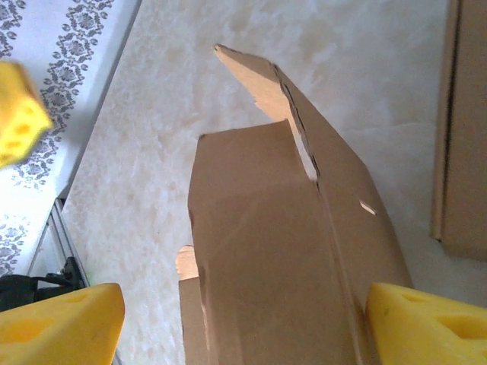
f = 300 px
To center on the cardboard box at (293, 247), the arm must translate right.
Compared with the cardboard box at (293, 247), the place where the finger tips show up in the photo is lower.
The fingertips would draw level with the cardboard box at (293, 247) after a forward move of 0.009 m.
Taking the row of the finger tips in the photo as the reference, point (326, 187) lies above it.
